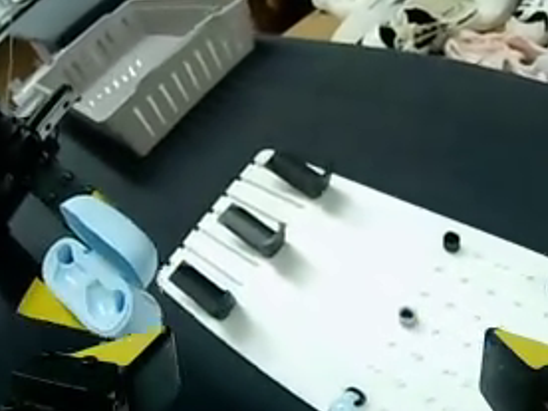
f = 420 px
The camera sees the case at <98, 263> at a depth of 14.9 centimetres.
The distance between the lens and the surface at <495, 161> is 29.9 centimetres.
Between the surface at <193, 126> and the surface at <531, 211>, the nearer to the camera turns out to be the surface at <531, 211>.
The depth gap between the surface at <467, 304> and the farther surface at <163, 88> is 22.1 centimetres.
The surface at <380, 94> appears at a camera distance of 39.5 centimetres.
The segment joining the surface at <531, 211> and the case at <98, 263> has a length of 27.8 centimetres.
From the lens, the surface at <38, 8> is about 177.4 centimetres away.
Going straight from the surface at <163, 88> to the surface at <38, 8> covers 193.8 centimetres.
